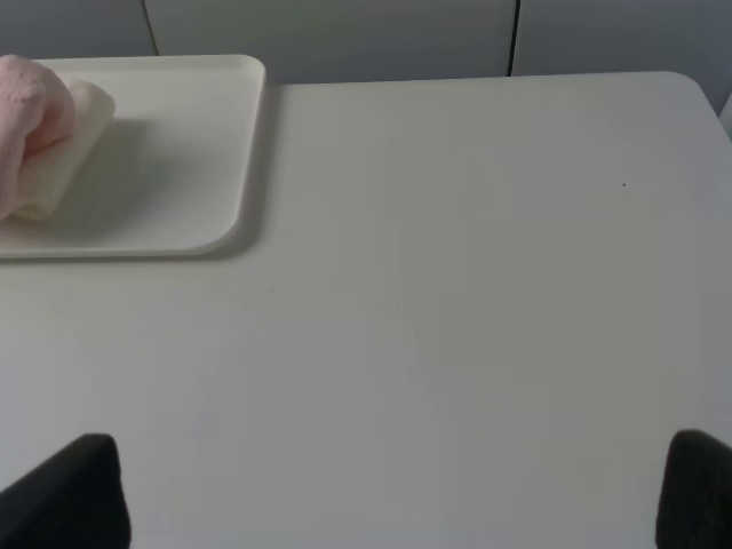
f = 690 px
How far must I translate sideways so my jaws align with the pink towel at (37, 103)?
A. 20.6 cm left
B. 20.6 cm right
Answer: A
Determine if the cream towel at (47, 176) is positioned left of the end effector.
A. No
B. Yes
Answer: B
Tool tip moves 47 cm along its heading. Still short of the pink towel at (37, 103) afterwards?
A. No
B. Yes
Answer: A
